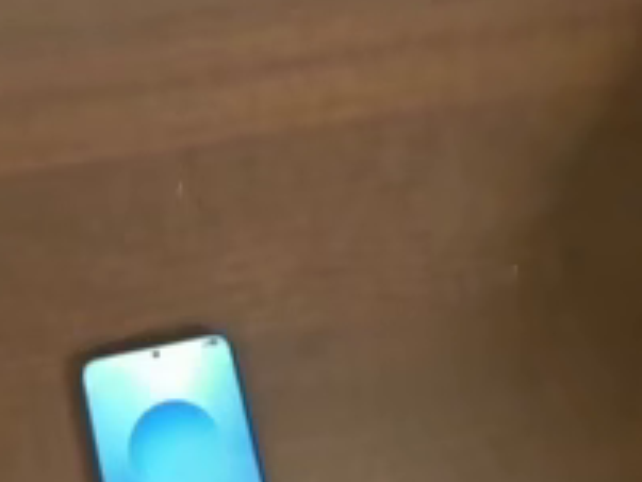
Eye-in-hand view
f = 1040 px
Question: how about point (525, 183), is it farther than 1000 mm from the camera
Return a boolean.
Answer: false

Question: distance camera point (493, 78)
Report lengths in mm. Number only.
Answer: 608

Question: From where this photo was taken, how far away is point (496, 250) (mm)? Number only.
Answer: 575

